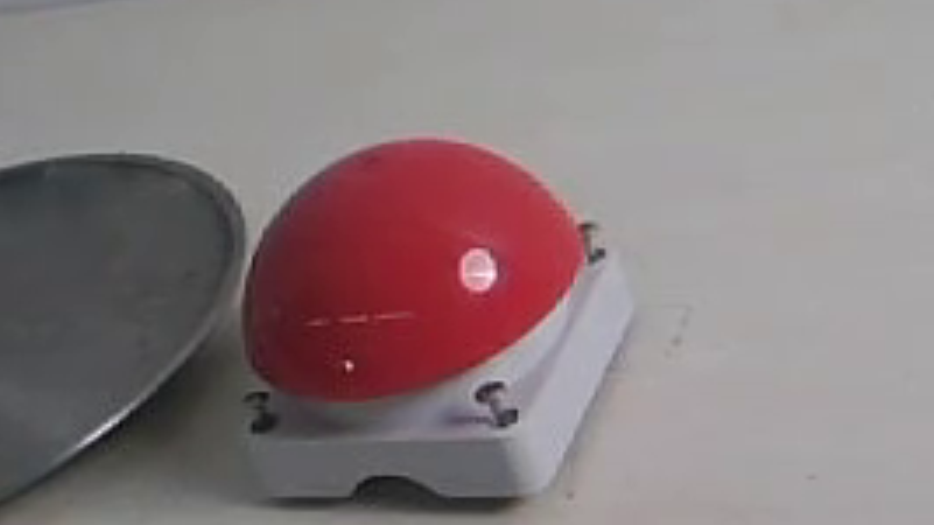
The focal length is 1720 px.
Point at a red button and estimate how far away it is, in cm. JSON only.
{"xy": [418, 260], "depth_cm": 43.5}
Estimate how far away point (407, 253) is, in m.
0.44
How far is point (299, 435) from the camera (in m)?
0.45
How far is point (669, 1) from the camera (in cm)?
66.7
